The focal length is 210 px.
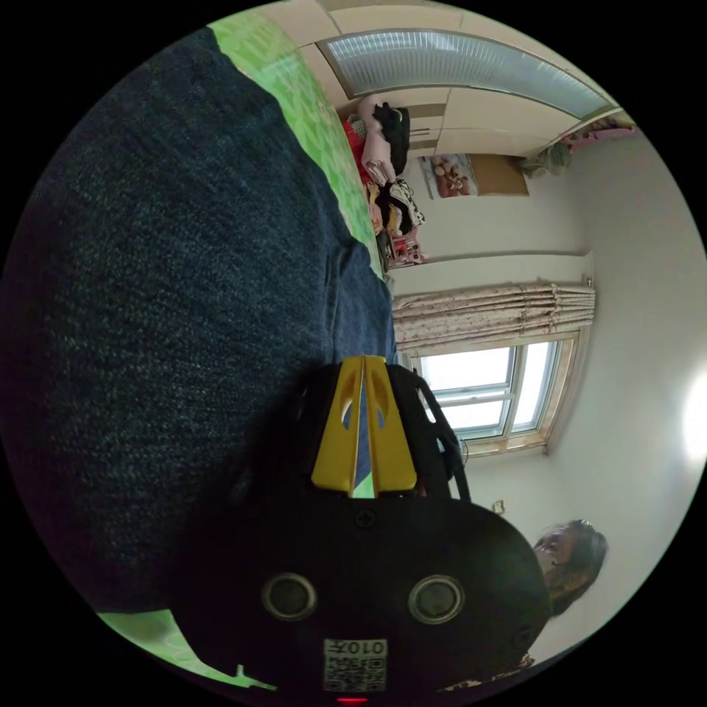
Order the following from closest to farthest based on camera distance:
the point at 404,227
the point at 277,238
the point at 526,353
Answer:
the point at 277,238, the point at 404,227, the point at 526,353

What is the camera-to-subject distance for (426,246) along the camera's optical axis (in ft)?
5.620

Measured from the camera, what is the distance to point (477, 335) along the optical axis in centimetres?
177.8

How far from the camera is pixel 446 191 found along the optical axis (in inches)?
56.00

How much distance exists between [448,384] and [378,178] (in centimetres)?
241.0

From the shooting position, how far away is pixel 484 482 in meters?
2.140

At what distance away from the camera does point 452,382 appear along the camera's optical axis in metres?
2.544

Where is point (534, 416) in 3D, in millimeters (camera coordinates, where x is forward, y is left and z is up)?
(2406, -2753, -850)

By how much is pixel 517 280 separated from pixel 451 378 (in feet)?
4.675

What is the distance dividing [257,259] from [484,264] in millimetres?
2126

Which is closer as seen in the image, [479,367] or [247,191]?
[247,191]

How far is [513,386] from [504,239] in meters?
1.773

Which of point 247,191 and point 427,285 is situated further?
point 427,285

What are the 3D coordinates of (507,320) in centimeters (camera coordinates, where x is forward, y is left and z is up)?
(163.4, -145.1, 38.2)

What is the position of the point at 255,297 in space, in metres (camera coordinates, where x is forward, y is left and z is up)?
(0.096, 0.051, 0.032)

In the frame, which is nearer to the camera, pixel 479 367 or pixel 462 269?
pixel 462 269

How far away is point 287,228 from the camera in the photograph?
117 mm

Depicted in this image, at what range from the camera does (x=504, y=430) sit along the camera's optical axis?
7.916 feet

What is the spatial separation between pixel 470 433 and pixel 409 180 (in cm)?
329.4

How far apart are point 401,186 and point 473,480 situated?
3.283 m

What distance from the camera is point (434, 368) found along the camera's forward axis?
8.167ft

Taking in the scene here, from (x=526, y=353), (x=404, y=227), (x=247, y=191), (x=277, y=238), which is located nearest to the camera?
(x=247, y=191)

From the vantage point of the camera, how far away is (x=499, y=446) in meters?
2.414
